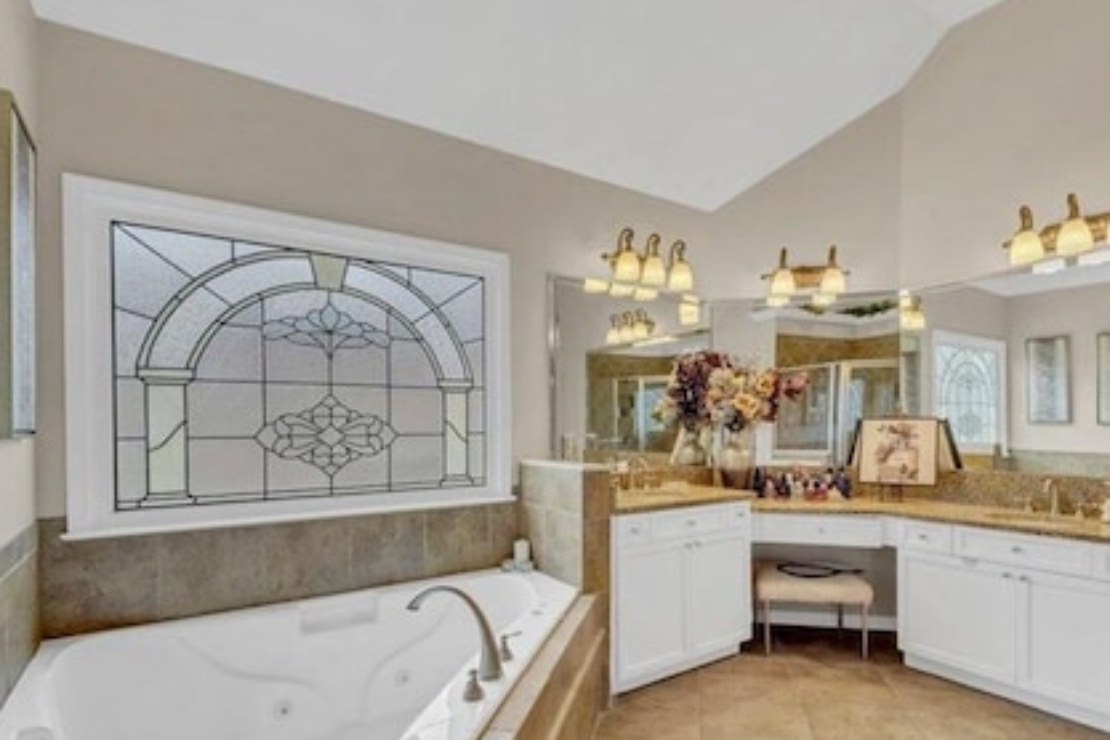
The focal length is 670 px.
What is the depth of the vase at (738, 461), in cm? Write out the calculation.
Edges: (735, 428), (735, 488)
True span ≈ 35.3 cm
Span in the image = 488 − 428 = 60 px
Distance = focal length × true span ÷ span in the image = 670 × 35.3 ÷ 60 = 394.2 cm
